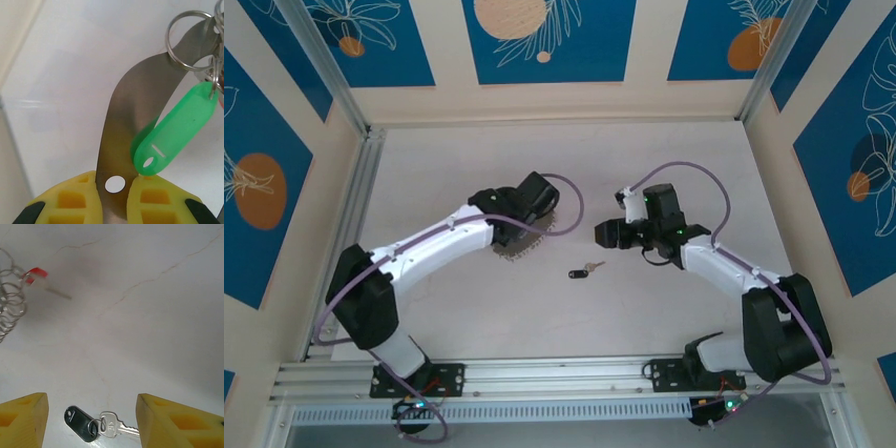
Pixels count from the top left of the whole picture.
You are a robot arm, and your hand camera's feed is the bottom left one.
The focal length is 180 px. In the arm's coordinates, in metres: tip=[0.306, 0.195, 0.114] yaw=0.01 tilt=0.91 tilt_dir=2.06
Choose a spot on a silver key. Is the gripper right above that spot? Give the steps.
Silver key: pixel (117, 426)
Going straight down, the gripper lands at: (145, 398)
Gap right in the picture ≈ -0.029 m
Gap up in the picture ≈ -0.027 m
Picture right, in the arm's axes = (cos(yaw), sin(yaw)) = (cos(0.01), sin(0.01)) = (1.000, 0.010)
Picture up, in the arm's axes = (-sin(yaw), cos(yaw)) = (-0.010, 1.000)
Move = gap right × picture right + gap up × picture up = -0.029 × (1.000, 0.010) + (-0.027) × (-0.010, 1.000) = (-0.029, -0.027) m
New position = tip + move = (0.306, 0.195) + (-0.029, -0.027) = (0.277, 0.168) m
Distance to move = √((-0.029)² + (-0.027)²) = 0.040 m
Lined up (within 0.02 m)? 0.040 ≥ 0.02, so no
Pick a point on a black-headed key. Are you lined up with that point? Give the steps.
Black-headed key: pixel (79, 424)
Going straight down, the gripper lands at: (145, 398)
Gap right in the picture ≈ -0.075 m
Gap up in the picture ≈ -0.027 m
Picture right, in the arm's axes = (cos(yaw), sin(yaw)) = (cos(0.01), sin(0.01)) = (1.000, 0.010)
Picture up, in the arm's axes = (-sin(yaw), cos(yaw)) = (-0.010, 1.000)
Move = gap right × picture right + gap up × picture up = -0.075 × (1.000, 0.010) + (-0.027) × (-0.010, 1.000) = (-0.075, -0.028) m
New position = tip + move = (0.306, 0.195) + (-0.075, -0.028) = (0.231, 0.167) m
Distance to move = √((-0.075)² + (-0.028)²) = 0.080 m
Lined up (within 0.02 m)? 0.080 ≥ 0.02, so no
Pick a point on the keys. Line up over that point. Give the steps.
Keys: pixel (97, 427)
Going straight down, the gripper lands at: (145, 398)
Gap right in the picture ≈ -0.052 m
Gap up in the picture ≈ -0.029 m
Picture right, in the arm's axes = (cos(yaw), sin(yaw)) = (cos(0.01), sin(0.01)) = (1.000, 0.010)
Picture up, in the arm's axes = (-sin(yaw), cos(yaw)) = (-0.010, 1.000)
Move = gap right × picture right + gap up × picture up = -0.052 × (1.000, 0.010) + (-0.029) × (-0.010, 1.000) = (-0.052, -0.030) m
New position = tip + move = (0.306, 0.195) + (-0.052, -0.030) = (0.254, 0.165) m
Distance to move = √((-0.052)² + (-0.030)²) = 0.060 m
Already lined up (within 0.02 m)? 0.060 ≥ 0.02, so no
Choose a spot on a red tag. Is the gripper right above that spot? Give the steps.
Red tag: pixel (36, 271)
Going straight down, the gripper lands at: (145, 398)
Gap right in the picture ≈ -0.174 m
Gap up in the picture ≈ 0.211 m
Picture right, in the arm's axes = (cos(yaw), sin(yaw)) = (cos(0.01), sin(0.01)) = (1.000, 0.010)
Picture up, in the arm's axes = (-sin(yaw), cos(yaw)) = (-0.010, 1.000)
Move = gap right × picture right + gap up × picture up = -0.174 × (1.000, 0.010) + 0.211 × (-0.010, 1.000) = (-0.176, 0.209) m
New position = tip + move = (0.306, 0.195) + (-0.176, 0.209) = (0.130, 0.404) m
Distance to move = √((-0.176)² + 0.209²) = 0.273 m
Lined up (within 0.02 m)? 0.273 ≥ 0.02, so no
